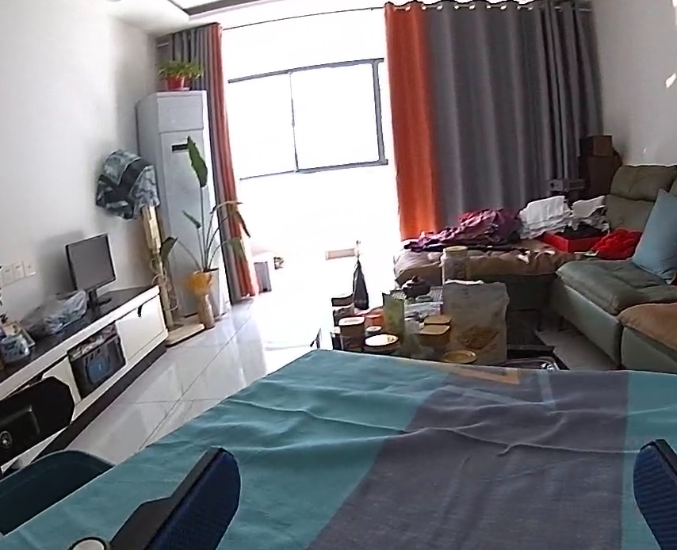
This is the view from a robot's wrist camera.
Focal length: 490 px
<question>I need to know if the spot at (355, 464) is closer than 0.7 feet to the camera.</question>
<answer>no</answer>
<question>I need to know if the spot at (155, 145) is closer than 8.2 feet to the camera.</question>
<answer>no</answer>
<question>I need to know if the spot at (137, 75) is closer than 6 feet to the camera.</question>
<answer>no</answer>
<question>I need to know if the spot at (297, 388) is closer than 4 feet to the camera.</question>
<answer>yes</answer>
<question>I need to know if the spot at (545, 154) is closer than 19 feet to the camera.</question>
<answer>yes</answer>
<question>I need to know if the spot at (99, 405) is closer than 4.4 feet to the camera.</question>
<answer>no</answer>
